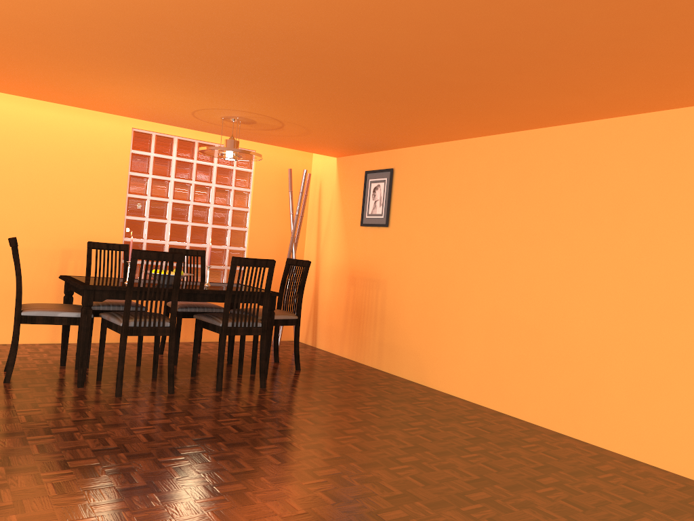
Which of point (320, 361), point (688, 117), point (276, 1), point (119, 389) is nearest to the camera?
point (276, 1)

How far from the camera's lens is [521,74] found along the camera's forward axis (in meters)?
2.58

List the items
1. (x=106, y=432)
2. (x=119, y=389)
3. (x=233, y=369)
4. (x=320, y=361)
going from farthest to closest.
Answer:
(x=320, y=361) → (x=233, y=369) → (x=119, y=389) → (x=106, y=432)

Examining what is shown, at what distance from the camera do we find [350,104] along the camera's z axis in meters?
3.37

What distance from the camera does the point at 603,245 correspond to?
124 inches

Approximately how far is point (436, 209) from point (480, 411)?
4.68 feet

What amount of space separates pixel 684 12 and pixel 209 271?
121 inches

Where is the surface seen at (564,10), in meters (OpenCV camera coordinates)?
(0.69, -0.79, 1.91)

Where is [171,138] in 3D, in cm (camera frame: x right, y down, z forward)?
(-145, -101, 497)

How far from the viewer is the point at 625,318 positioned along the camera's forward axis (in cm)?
303

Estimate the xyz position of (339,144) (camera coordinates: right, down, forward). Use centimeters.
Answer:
(-6, -90, 466)

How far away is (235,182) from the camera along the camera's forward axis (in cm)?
530

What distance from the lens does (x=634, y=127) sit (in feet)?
10.1

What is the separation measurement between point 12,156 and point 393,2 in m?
3.47

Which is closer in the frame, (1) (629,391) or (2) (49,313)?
(1) (629,391)

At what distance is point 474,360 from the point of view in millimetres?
3857

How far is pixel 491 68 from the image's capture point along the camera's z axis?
2547 mm

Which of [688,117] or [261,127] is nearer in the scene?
[688,117]

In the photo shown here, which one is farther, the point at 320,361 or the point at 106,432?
the point at 320,361

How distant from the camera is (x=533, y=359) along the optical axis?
348cm

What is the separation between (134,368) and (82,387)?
2.01ft

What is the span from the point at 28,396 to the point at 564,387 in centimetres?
284

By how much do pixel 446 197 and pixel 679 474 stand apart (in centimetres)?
217
